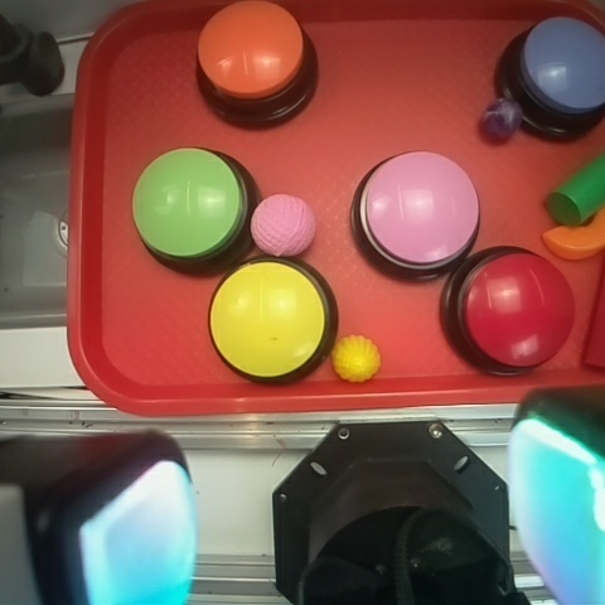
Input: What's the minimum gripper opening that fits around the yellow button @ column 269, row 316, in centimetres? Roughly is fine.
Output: Looks like 7 cm.
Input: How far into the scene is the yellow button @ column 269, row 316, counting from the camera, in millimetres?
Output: Maybe 252 mm.
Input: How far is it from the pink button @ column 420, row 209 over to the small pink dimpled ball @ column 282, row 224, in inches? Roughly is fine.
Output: I get 3 in.
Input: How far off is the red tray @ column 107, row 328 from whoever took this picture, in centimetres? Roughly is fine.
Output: Around 29 cm.
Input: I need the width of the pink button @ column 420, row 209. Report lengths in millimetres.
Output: I'd estimate 75 mm.
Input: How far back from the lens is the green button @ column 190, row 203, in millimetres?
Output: About 256 mm from the camera.
